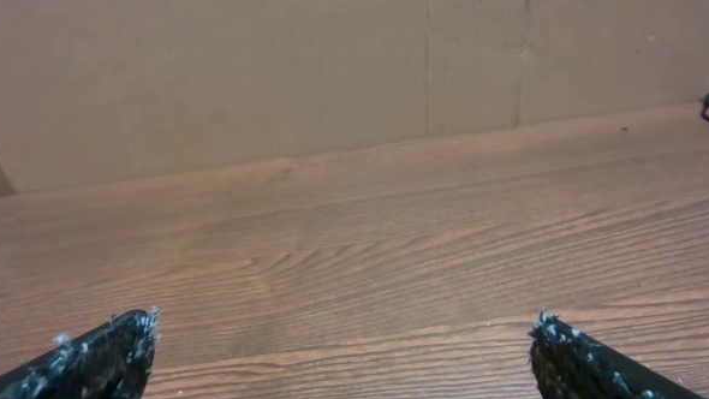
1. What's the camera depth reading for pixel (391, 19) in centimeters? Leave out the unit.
54.2
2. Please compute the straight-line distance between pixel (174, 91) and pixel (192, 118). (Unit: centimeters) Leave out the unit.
4.4
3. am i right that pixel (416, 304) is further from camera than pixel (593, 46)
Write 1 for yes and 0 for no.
0
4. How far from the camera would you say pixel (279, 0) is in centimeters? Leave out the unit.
51.8
